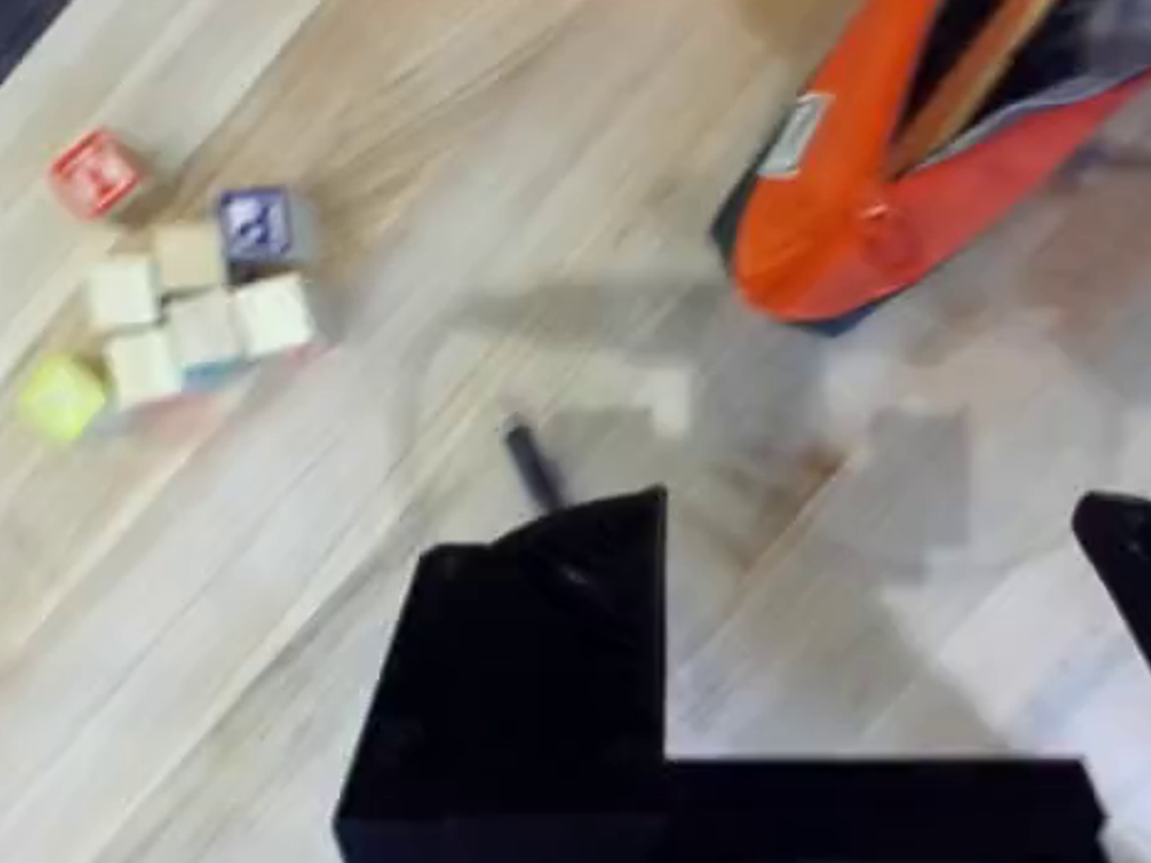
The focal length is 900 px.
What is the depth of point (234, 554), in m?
0.424
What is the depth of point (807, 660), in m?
0.423
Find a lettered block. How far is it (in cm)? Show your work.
Pixel: (95, 172)
Edge pixels: (68, 207), (128, 148)
Apparent size = √((128 - 68)² + (207 - 148)²) = 84 px
Actual size ≈ 3.6 cm
Depth = focal length · actual size / apparent size = 900 · 3.6 / 84 = 38.6 cm
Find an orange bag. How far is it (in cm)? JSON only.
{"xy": [839, 221], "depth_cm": 33.2}
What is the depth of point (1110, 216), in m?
0.414
